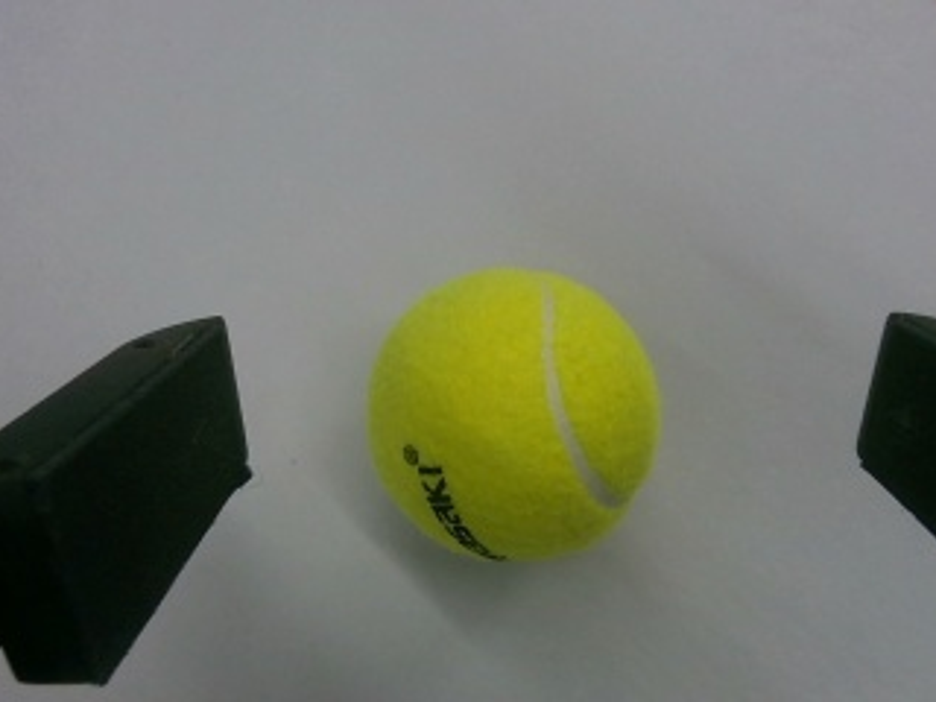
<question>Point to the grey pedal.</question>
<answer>I can't spot any grey pedal.</answer>
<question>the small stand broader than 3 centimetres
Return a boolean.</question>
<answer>I can't answer that: there isn't a small stand in the photo.</answer>
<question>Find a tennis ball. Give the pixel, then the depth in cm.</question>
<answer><516, 410>, 11.9 centimetres</answer>
